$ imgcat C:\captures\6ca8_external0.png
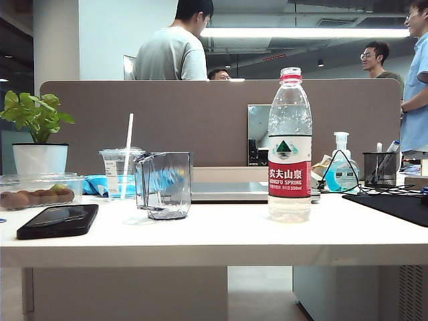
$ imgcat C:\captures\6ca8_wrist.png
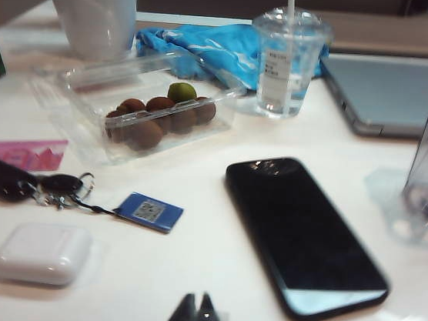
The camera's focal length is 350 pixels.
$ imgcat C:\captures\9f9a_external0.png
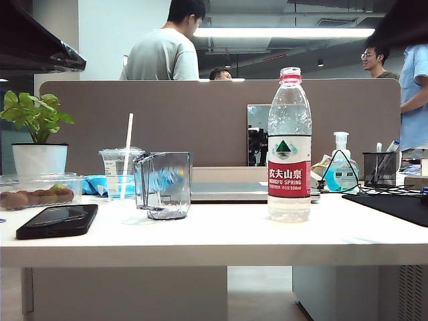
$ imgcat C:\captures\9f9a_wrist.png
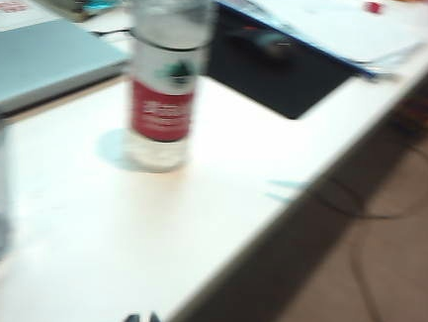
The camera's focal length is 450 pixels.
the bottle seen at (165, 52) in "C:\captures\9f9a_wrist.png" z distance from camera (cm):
34.1
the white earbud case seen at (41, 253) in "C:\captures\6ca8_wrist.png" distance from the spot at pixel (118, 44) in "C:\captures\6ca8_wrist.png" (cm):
40.4
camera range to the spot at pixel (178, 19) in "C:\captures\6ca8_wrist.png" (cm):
75.7
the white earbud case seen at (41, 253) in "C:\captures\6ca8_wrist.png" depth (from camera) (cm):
23.4
